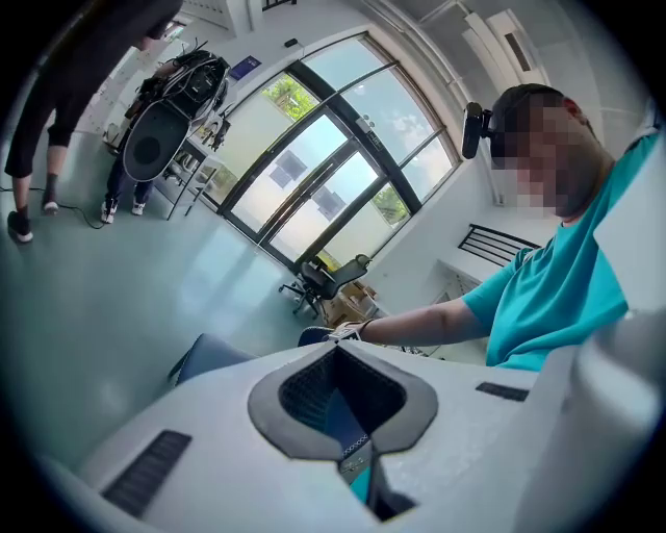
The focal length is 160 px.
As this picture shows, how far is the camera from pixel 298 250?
9.167 feet

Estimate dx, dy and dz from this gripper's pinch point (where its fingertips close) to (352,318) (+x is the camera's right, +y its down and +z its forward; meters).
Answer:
(0.256, 0.769, 2.220)

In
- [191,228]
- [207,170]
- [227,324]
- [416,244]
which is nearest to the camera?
[227,324]

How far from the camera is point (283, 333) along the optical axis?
4.833ft

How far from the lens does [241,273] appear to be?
5.505 feet

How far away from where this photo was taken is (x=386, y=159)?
245.1 cm

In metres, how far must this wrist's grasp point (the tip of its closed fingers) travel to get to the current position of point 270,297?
1.87

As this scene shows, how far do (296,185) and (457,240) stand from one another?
3.74 metres

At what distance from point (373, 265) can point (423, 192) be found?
6.470 feet

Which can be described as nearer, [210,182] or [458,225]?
[210,182]

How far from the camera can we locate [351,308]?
2.27 meters

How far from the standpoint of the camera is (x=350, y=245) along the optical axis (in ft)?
9.80

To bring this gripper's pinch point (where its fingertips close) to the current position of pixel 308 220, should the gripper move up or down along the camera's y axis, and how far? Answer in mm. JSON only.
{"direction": "up", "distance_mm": 816}

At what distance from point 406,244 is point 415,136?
2249 mm

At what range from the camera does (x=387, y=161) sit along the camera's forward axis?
8.120 feet

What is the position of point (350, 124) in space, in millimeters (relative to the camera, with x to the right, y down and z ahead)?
(251, -2320, 2096)

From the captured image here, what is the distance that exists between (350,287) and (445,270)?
265.8 cm

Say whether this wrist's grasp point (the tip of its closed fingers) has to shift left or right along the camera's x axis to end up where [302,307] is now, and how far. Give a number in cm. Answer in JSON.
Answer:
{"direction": "left", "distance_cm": 47.3}

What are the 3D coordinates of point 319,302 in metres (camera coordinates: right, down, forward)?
(-0.260, 0.664, 2.693)

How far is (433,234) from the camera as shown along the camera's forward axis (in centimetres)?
300.6

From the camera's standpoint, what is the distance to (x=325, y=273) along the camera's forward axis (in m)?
1.87

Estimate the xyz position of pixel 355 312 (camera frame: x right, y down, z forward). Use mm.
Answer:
(307, 731, 2303)

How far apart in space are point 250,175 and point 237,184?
246mm

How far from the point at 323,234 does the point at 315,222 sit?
9.97 inches

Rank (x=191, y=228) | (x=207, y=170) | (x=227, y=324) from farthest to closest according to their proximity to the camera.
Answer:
(x=207, y=170) → (x=191, y=228) → (x=227, y=324)

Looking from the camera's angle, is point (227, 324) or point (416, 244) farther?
point (416, 244)

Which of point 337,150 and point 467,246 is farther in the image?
point 467,246
